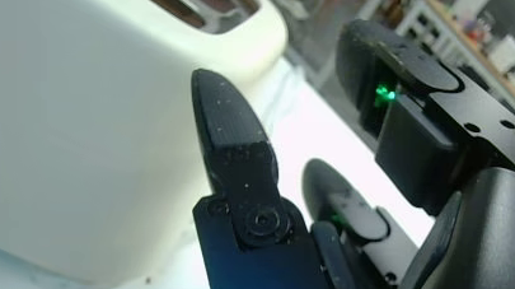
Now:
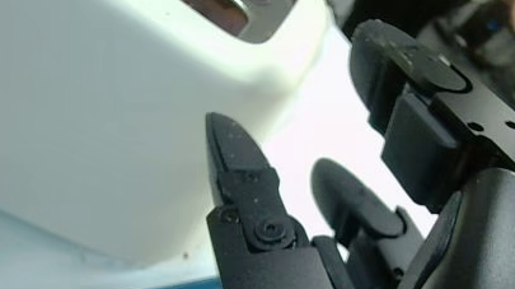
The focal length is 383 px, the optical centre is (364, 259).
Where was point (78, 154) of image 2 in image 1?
[31, 153]
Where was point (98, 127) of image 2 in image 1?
[51, 121]
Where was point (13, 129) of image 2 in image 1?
out of view
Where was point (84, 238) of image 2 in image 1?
[38, 256]
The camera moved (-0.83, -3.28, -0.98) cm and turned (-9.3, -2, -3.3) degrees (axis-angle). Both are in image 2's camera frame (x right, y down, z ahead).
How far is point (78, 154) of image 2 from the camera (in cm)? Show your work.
In image 1: (31, 153)
Lens distortion: too large to triangulate
Estimated depth ≈ 16.3 cm
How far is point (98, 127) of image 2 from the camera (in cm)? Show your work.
In image 1: (51, 121)
Lens distortion: small
Corrected for the turn = (51, 121) rotated by (9.3, 2, 3.3) degrees = (60, 32)
Shift in y = 32 - 127 = -95 px
Pixels from centre = 32 - 259 = -227 px
Depth = (focal length × move down - pixels from centre × move ahead) / shift = (383 × (-3.28) - (-227) × (-0.98)) / (-95) = (-1256.24 - 222.46) / (-95) = -1478.7 / (-95) = 15.6 cm
